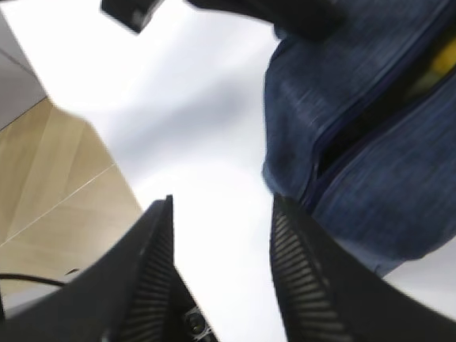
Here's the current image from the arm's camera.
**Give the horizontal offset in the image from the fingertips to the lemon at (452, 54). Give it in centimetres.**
9.7 centimetres to the right

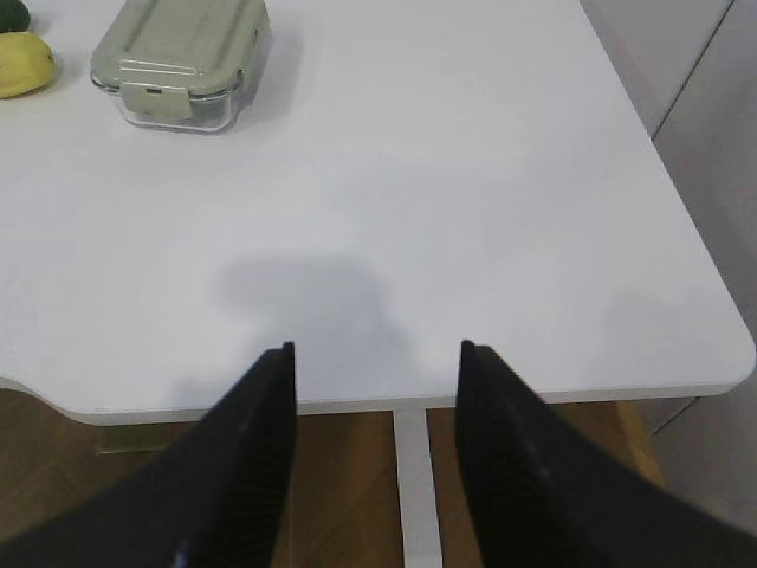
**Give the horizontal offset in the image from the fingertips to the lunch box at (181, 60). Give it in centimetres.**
12.4 centimetres to the left

